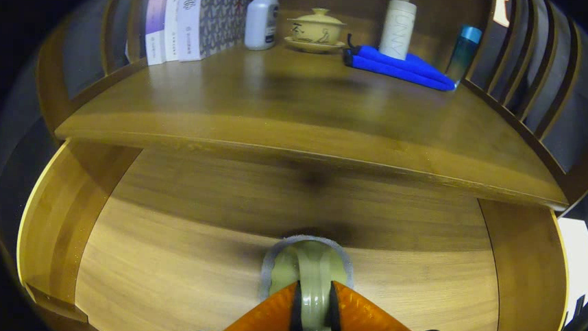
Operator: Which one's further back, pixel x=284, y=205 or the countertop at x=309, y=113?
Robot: Pixel x=284, y=205 is further away.
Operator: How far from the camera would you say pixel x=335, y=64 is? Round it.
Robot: Around 24 cm.
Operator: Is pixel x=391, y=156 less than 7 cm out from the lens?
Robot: no
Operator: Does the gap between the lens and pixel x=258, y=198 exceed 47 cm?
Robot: no
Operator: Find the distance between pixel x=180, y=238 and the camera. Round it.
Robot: 18 cm from the camera.
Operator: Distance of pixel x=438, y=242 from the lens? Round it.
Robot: 18 cm from the camera.
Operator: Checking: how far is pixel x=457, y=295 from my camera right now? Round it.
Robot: I'd estimate 14 cm.
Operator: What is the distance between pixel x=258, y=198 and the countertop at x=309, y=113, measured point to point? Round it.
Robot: roughly 11 cm
